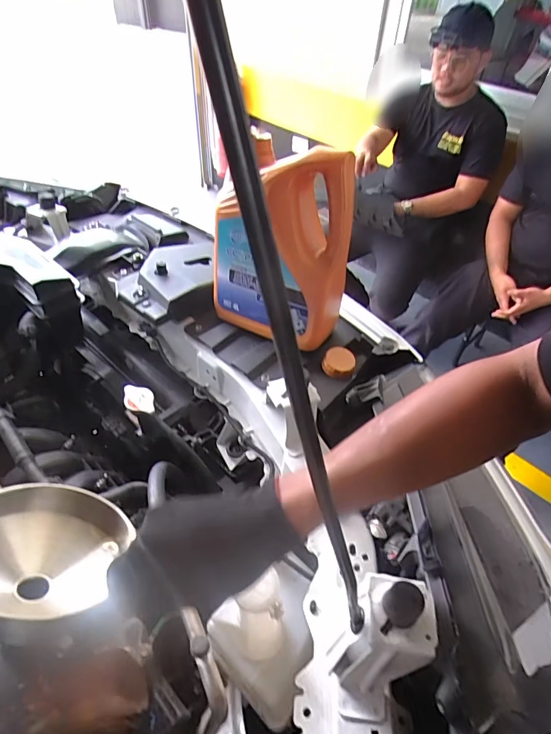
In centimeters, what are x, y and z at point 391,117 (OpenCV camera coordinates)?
(41.8, -89.8, 153.3)

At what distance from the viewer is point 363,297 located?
2087mm

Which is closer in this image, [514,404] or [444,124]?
[514,404]

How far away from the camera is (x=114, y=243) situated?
2.827 feet

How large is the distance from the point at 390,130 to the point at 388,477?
156.0 centimetres

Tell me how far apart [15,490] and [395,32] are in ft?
5.768

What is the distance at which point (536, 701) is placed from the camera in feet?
1.142

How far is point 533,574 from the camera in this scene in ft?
1.371

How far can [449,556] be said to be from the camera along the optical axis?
425mm

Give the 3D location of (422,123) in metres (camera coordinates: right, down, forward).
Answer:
(0.531, -0.885, 1.542)

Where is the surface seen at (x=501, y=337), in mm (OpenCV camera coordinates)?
(1033, -136, 1946)

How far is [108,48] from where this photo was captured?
2.311 feet

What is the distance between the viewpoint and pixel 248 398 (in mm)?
657

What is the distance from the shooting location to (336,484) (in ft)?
1.097

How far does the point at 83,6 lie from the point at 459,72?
4.034 ft

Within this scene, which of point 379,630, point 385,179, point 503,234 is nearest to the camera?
point 379,630

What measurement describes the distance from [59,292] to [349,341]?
1.723 feet

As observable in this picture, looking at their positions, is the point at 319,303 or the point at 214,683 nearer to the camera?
the point at 214,683

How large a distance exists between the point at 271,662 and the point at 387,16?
178.4 centimetres

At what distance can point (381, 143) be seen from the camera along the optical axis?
1.575m

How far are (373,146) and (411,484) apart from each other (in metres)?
1.404

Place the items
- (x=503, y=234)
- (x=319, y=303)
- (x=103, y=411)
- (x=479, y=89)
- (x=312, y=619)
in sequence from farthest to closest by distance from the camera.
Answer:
(x=503, y=234) → (x=479, y=89) → (x=103, y=411) → (x=319, y=303) → (x=312, y=619)

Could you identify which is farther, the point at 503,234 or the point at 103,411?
the point at 503,234
